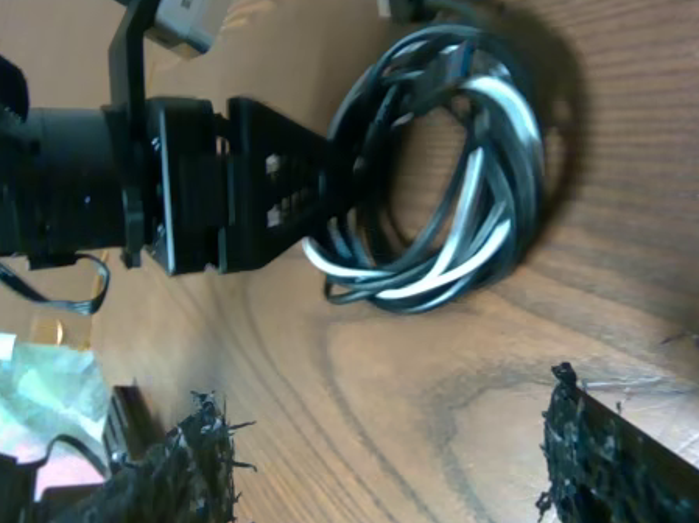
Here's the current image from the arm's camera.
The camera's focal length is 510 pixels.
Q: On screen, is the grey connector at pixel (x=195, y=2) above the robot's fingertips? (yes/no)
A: yes
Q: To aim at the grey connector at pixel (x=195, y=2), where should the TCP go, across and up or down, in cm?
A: left: 6.8 cm, up: 7.9 cm
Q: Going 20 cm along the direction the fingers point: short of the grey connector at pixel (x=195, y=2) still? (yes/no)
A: no
